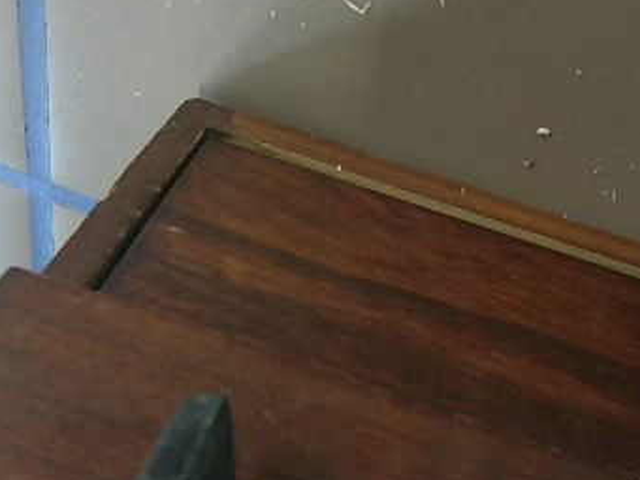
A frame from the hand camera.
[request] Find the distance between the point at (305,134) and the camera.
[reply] 28.8 centimetres, roughly.
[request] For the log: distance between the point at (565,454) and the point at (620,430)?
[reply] About 2.1 centimetres.
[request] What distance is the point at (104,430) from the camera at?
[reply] I'd estimate 19.2 centimetres.
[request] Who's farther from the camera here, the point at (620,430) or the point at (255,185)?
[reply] The farther one is the point at (255,185).
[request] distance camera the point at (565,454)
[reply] It's about 21.3 centimetres away.
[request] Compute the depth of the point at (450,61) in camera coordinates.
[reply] 25.4 centimetres or so.
